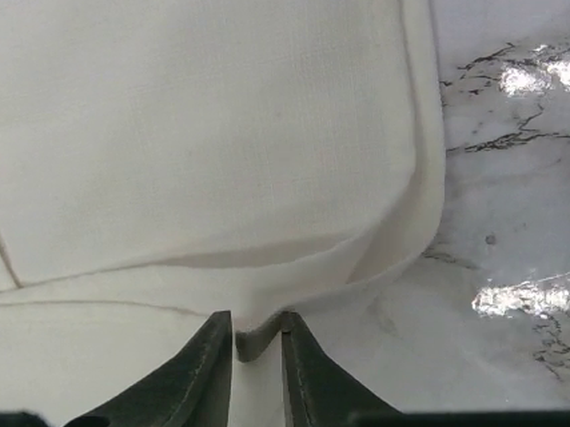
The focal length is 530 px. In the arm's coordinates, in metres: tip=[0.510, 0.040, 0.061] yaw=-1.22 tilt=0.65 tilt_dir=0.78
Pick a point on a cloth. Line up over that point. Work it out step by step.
Cloth: at (120, 135)
Where the gripper would land: (287, 286)
Gap right in the image: about -0.061 m
Gap up in the image: about 0.050 m
Image right, in the arm's axes = (cos(yaw), sin(yaw)) = (cos(-1.22), sin(-1.22)) = (0.344, -0.939)
Image up, in the arm's axes = (-sin(yaw), cos(yaw)) = (0.939, 0.344)
Move = gap right * image right + gap up * image up = -0.061 * (0.344, -0.939) + 0.050 * (0.939, 0.344) = (0.026, 0.074) m
Target = tip + move = (0.510, 0.040) + (0.026, 0.074) = (0.536, 0.114) m
Distance to move = sqrt(0.026^2 + 0.074^2) = 0.078 m
Lined up already (within 0.02 m)? 0.078 >= 0.02, so no
